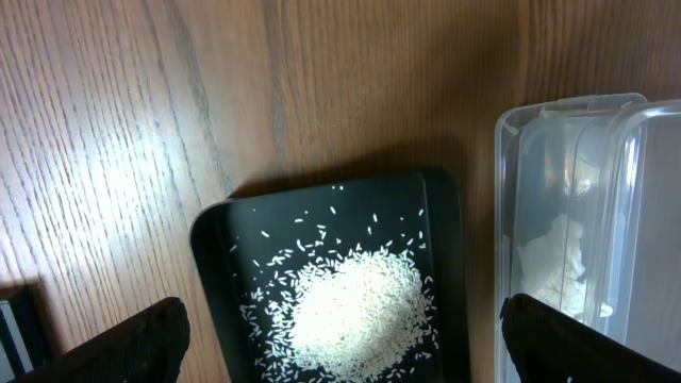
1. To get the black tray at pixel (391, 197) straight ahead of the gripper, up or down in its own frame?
Down
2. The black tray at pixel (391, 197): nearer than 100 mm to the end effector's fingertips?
No
